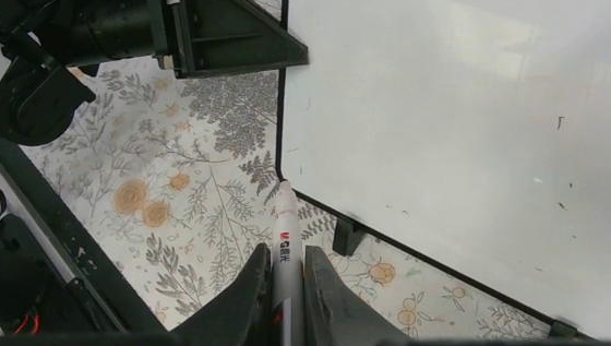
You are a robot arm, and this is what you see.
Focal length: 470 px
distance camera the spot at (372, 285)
approximately 365 mm
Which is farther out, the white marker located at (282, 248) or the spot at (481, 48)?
the spot at (481, 48)
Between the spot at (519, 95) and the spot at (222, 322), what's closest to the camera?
the spot at (222, 322)
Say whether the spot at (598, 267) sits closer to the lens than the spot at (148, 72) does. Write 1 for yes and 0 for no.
1
